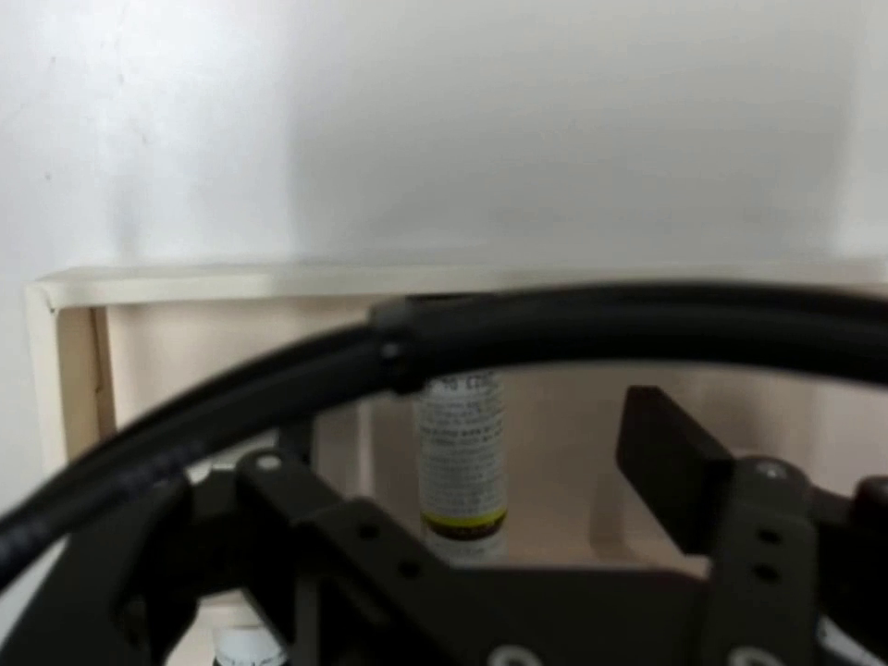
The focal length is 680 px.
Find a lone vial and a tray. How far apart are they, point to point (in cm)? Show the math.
Lone vial: pixel (462, 444), depth: about 17.3 cm
Tray: pixel (272, 284), depth: about 16.5 cm
Gap in the image plane: about 6.2 cm
Depth gap = 17.3 - 16.5 = 0.8 cm
Straight-line distance = sqrt(gap in the image plane^2 + depth gap^2) = sqrt(6.2^2 + 0.8^2) = 6.3 cm
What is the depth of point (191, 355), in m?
0.186
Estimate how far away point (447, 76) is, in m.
0.173
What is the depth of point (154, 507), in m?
0.105
